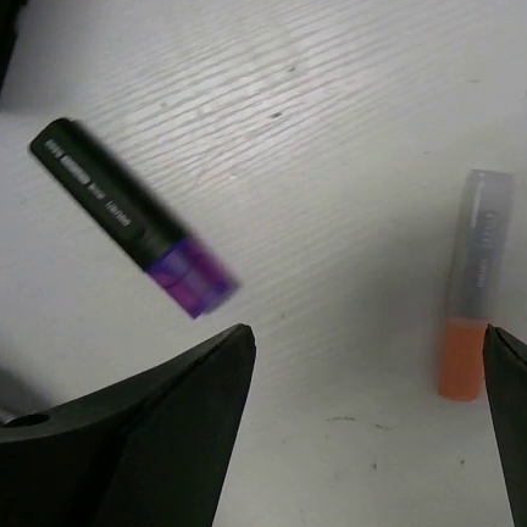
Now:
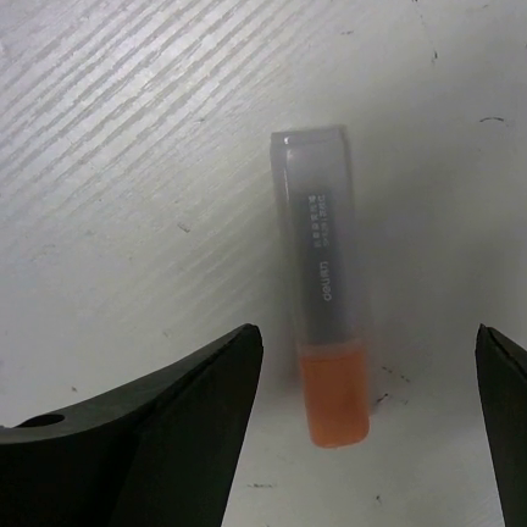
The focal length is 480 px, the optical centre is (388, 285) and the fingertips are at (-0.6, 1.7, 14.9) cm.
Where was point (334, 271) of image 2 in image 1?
[489, 267]
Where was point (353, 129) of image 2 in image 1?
[519, 178]
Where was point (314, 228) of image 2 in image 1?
[485, 235]
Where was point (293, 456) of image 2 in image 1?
[414, 405]
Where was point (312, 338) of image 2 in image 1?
[459, 311]
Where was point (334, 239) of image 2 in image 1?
[495, 246]
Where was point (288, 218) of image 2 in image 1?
[471, 224]
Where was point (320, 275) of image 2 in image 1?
[479, 267]
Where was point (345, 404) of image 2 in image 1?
[469, 366]
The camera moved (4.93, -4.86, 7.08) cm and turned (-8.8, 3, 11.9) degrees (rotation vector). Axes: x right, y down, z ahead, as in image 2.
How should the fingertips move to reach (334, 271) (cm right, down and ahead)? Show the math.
Same point in image 1: (489, 267)
Lens distortion: small
Without the rotation = (489, 267) rotated by (8.8, -3, -11.9) degrees = (451, 175)
Shift in x = 451 − 334 = 117 px
Pixels from centre = 451 − 388 = 63 px
Depth = (focal length × move right − pixels from centre × move ahead) ÷ shift = (480 × 4.93 − 63 × 7.08) ÷ 117 = (2366.4 − 446.04) ÷ 117 = 1920.36 ÷ 117 = 16.4 cm
Right of the camera = (x − centre x) × depth ÷ focal length = (334 − 388) × 16.4 ÷ 480 = -1.8 cm
Down from the camera = (y − centre y) × depth ÷ focal length = (271 − 285) × 16.4 ÷ 480 = -0.5 cm
From the fingertips = (right, down, depth) − fingertips = (-1.8, -0.5, 16.4) − (-0.6, 1.7, 14.9) = (-1.2, -2.2, 1.5) cm
Between the fingers? no
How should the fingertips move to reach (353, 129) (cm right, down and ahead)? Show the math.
Same point in image 1: (519, 178)
Lens distortion: small
Without the rotation = (519, 178) rotated by (8.8, -3, -11.9) degrees = (465, 76)
Shift in x = 465 − 353 = 112 px
Pixels from centre = 465 − 388 = 77 px
Depth = (focal length × move right − pixels from centre × move ahead) ÷ shift = (480 × 4.93 − 77 × 7.08) ÷ 112 = (2366.4 − 545.16) ÷ 112 = 1821.24 ÷ 112 = 16.3 cm
Right of the camera = (x − centre x) × depth ÷ focal length = (353 − 388) × 16.3 ÷ 480 = -1.2 cm
Down from the camera = (y − centre y) × depth ÷ focal length = (129 − 285) × 16.3 ÷ 480 = -5.3 cm
From the fingertips = (right, down, depth) − fingertips = (-1.2, -5.3, 16.3) − (-0.6, 1.7, 14.9) = (-0.6, -7.0, 1.4) cm
Between the fingers? no
